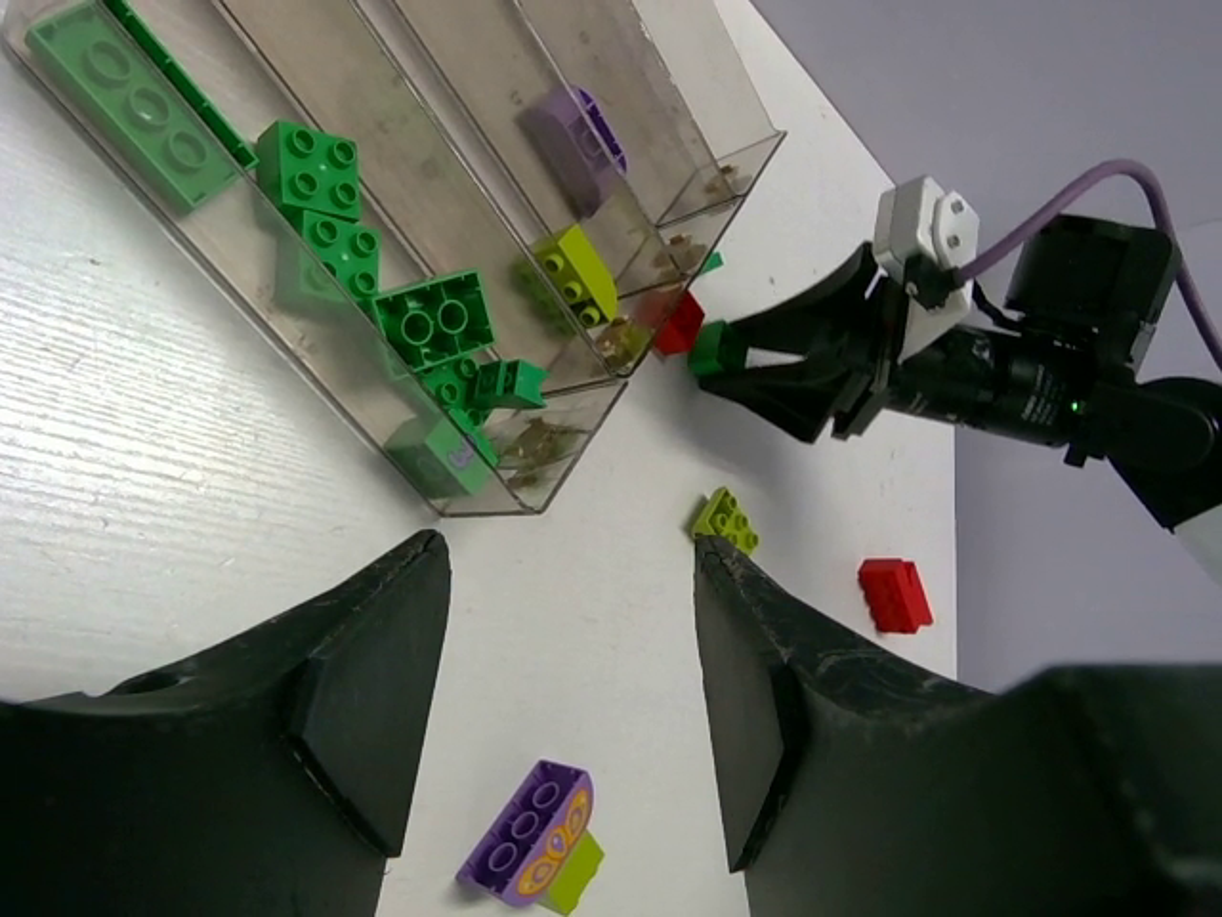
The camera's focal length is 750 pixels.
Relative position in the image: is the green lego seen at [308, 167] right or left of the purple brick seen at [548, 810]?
left
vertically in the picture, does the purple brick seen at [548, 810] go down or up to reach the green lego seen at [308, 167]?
up
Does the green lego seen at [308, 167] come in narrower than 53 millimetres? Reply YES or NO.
YES
